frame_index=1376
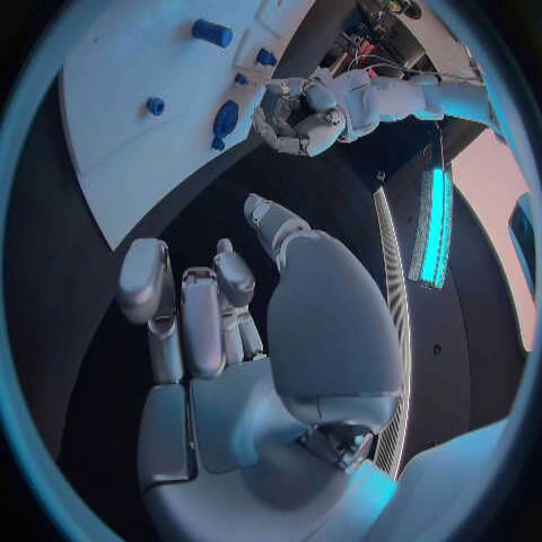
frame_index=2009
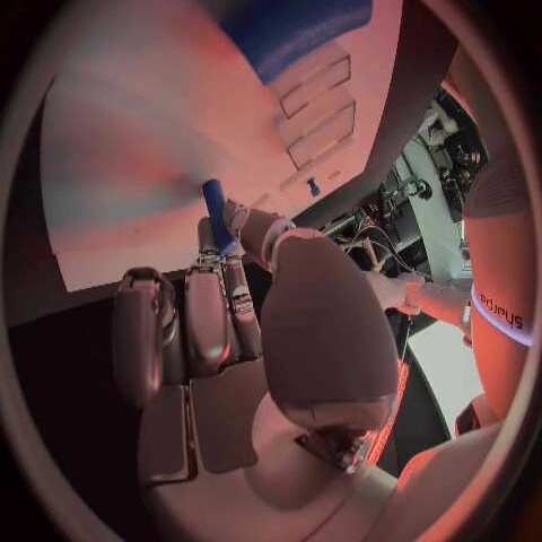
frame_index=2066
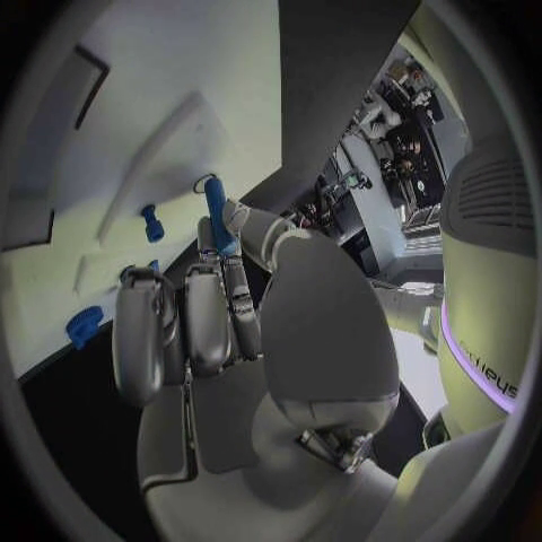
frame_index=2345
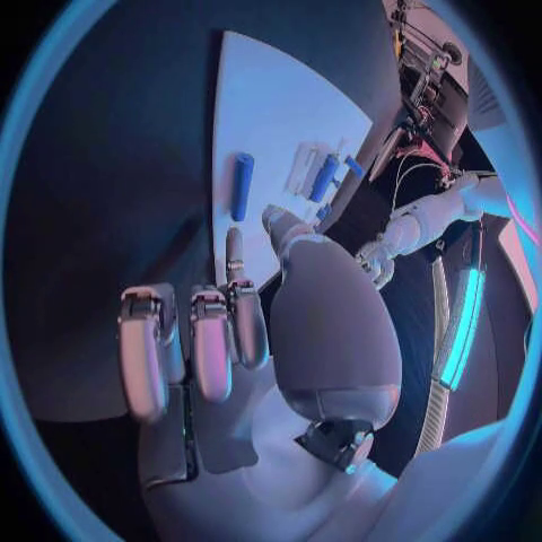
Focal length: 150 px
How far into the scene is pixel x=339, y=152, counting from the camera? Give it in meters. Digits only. 0.215
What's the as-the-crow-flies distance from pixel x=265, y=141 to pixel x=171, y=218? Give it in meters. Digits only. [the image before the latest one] 0.109
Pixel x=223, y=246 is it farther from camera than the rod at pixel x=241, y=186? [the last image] yes
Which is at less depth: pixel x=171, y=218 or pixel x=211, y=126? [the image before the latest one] pixel x=211, y=126
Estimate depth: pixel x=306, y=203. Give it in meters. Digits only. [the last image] 0.273
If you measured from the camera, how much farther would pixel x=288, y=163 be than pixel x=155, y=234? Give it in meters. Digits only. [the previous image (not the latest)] 0.129
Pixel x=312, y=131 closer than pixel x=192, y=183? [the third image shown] no
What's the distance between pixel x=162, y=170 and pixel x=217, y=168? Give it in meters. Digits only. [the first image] 0.226
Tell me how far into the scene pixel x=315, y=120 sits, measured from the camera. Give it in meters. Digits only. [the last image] 0.134
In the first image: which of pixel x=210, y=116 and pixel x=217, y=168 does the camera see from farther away pixel x=217, y=168
